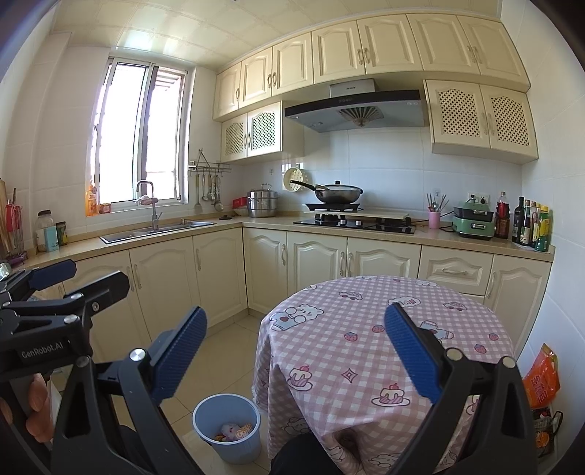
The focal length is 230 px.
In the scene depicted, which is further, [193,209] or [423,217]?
[193,209]

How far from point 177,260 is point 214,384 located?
0.760 m

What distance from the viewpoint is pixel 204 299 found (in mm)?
1429

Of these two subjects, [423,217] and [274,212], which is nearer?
[423,217]

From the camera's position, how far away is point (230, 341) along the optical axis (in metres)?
1.451

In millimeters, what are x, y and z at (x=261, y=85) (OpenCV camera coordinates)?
(-275, -1309, 1507)

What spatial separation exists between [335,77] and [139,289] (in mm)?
1776

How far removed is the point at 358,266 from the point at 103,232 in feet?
5.813

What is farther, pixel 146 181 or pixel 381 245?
pixel 146 181

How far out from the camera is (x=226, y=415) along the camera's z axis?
708mm

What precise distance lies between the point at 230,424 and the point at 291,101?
84.10 inches

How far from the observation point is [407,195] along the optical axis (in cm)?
149.4

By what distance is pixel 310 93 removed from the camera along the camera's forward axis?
142.0 cm

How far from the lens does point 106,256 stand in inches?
33.30

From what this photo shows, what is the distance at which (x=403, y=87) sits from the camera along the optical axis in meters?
1.126

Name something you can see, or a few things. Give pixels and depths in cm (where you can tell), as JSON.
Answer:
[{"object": "orange packet", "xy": [541, 380]}, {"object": "light blue bin", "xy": [205, 413], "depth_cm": 63.8}, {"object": "round table", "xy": [366, 329], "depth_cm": 43.5}, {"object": "wok", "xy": [338, 192], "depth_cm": 144.0}, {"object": "sink", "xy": [157, 228]}, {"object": "stove", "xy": [355, 223], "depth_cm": 132.6}]

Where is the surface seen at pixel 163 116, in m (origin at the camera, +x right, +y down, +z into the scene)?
(-1.208, -1.189, 1.575)

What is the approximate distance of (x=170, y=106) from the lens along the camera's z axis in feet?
5.257
